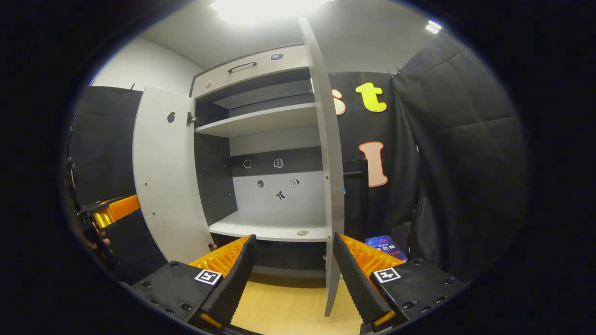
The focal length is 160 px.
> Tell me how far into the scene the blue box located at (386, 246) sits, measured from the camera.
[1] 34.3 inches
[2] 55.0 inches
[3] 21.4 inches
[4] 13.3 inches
[3]
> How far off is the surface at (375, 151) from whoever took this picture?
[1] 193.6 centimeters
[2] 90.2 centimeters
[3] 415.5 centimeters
[2]
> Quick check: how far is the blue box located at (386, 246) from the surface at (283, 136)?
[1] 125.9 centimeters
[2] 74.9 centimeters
[2]
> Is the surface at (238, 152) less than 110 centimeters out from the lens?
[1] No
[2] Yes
[2]
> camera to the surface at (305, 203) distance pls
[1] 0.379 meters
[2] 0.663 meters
[2]
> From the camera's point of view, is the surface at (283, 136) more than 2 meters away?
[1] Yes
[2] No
[2]
